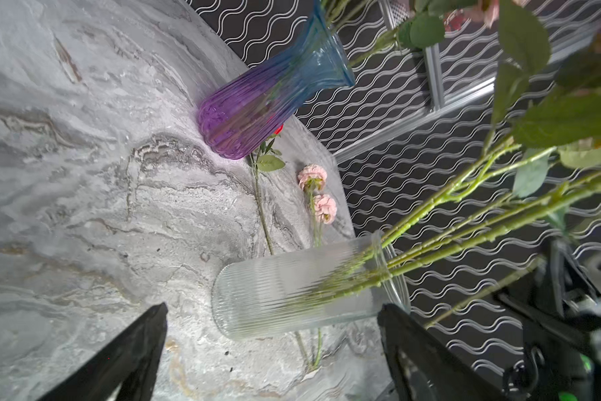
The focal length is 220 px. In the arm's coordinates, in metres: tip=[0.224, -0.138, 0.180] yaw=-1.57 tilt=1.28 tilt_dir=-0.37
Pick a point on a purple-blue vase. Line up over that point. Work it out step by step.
Purple-blue vase: pixel (241, 114)
Going straight down, the gripper lands at: (103, 342)
Gap right in the picture ≈ 0.043 m
Gap up in the picture ≈ 0.250 m
Picture right, in the arm's axes = (cos(yaw), sin(yaw)) = (cos(-1.57), sin(-1.57)) = (0.001, -1.000)
Picture up, in the arm's axes = (-sin(yaw), cos(yaw)) = (1.000, 0.001)
Move = gap right × picture right + gap up × picture up = 0.043 × (0.001, -1.000) + 0.250 × (1.000, 0.001) = (0.250, -0.043) m
New position = tip + move = (0.224, -0.138) + (0.250, -0.043) = (0.474, -0.181) m
Length of the move = √(0.250² + (-0.043)²) = 0.254 m
Already lined up (within 0.02 m)? 0.254 ≥ 0.02, so no
